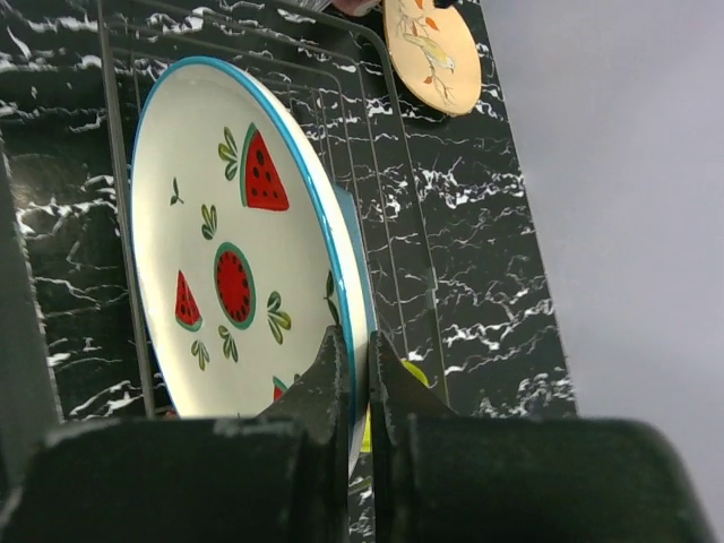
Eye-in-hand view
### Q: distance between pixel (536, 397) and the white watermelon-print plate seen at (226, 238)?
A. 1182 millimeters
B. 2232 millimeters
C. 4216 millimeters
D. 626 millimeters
D. 626 millimeters

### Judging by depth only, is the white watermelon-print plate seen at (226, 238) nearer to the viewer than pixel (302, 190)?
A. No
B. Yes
A. No

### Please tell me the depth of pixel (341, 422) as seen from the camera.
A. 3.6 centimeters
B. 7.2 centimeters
B. 7.2 centimeters

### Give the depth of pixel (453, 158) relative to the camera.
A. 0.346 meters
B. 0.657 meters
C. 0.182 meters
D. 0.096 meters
B. 0.657 meters

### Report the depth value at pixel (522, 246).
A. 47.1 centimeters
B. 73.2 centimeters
B. 73.2 centimeters

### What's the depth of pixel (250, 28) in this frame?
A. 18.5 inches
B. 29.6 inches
A. 18.5 inches

